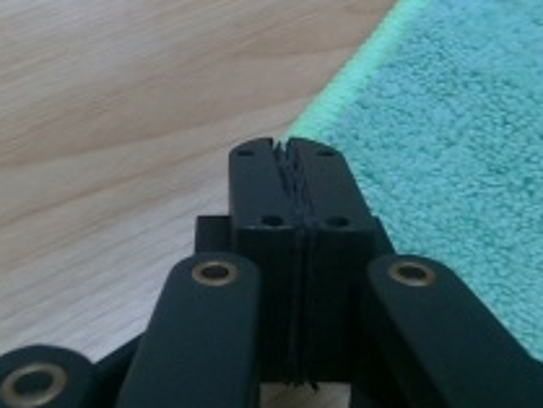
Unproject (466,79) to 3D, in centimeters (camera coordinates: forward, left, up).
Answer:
(13.8, -4.7, 3.0)

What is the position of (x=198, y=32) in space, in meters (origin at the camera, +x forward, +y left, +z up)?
(0.136, 0.018, 0.042)

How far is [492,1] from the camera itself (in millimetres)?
151

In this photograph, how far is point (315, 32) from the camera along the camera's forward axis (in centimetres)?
14.0

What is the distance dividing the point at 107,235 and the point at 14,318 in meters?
0.02

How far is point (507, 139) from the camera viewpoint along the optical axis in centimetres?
11.9

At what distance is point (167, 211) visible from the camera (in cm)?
11.4

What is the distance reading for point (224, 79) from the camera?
5.12 inches

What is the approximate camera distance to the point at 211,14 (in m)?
0.14

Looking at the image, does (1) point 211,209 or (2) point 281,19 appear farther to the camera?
(2) point 281,19

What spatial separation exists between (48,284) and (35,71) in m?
0.05

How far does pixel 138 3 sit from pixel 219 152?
0.05m

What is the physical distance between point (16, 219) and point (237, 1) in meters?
0.08

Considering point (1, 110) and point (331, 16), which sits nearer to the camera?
point (1, 110)

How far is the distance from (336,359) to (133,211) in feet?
0.17

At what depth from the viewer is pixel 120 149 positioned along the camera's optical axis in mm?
119

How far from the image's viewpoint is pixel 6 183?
0.11 meters

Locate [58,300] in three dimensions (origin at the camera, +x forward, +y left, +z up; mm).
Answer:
(103, 40, -18)

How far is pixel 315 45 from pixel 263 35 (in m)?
0.01

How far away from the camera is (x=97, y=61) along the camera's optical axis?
0.422 feet

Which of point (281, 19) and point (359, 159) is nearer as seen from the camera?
point (359, 159)
